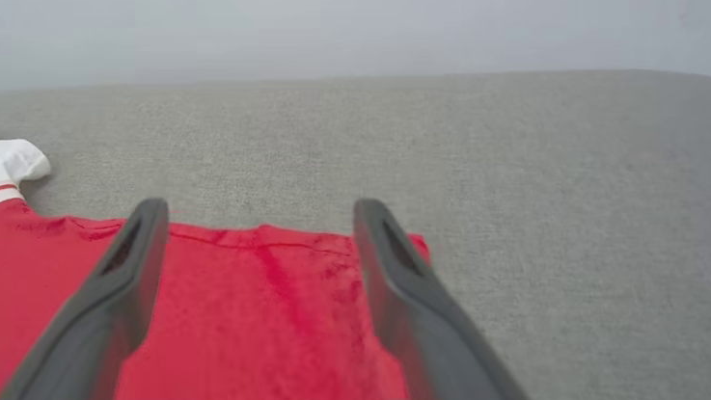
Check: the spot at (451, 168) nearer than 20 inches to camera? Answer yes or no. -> Yes
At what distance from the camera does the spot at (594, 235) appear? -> 12.0 inches
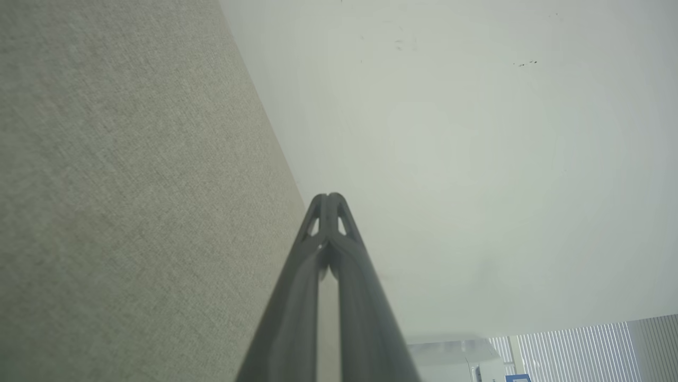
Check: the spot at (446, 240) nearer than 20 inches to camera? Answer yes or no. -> No
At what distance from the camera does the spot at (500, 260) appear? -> 33.6 inches
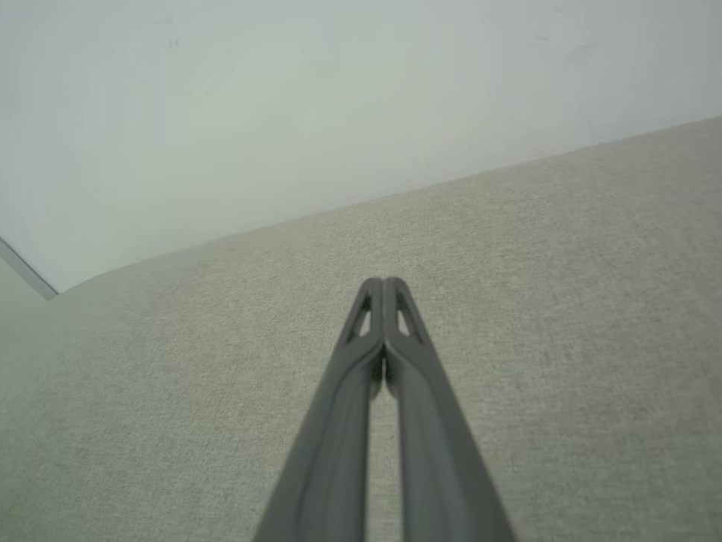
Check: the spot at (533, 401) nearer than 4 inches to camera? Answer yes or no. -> No
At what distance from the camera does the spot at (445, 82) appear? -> 20.3 inches
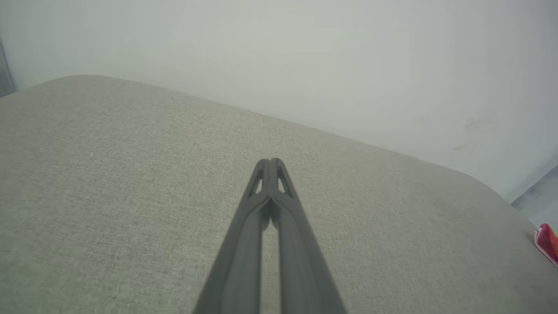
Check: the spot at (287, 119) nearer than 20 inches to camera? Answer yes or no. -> No
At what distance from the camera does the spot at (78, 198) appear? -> 7.5 inches
